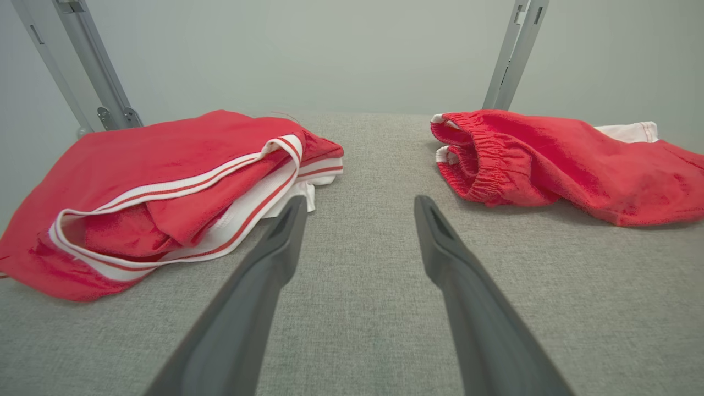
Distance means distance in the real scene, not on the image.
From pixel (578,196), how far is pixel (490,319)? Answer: Looks like 21.0 centimetres.
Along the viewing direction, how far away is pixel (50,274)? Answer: Approximately 16.1 centimetres.
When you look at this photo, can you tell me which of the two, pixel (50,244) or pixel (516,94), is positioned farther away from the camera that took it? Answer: Probably pixel (516,94).
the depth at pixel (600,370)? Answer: About 14.4 centimetres from the camera.
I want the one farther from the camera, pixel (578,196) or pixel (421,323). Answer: Pixel (578,196), it's more distant.
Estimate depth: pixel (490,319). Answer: The camera is 6.1 centimetres from pixel (490,319).
